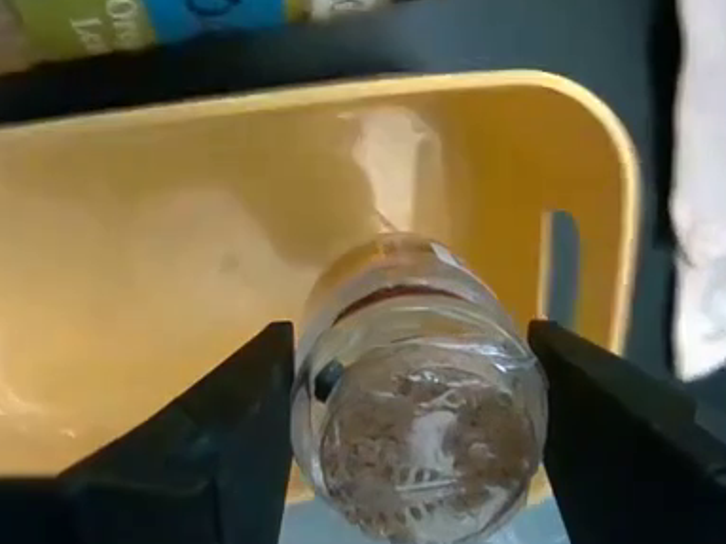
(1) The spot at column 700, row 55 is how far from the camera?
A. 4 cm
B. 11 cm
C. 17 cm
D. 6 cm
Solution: C. 17 cm
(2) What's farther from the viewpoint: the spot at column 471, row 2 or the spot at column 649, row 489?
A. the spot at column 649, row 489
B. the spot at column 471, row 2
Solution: B. the spot at column 471, row 2
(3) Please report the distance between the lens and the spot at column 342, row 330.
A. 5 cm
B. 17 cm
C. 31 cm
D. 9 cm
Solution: D. 9 cm
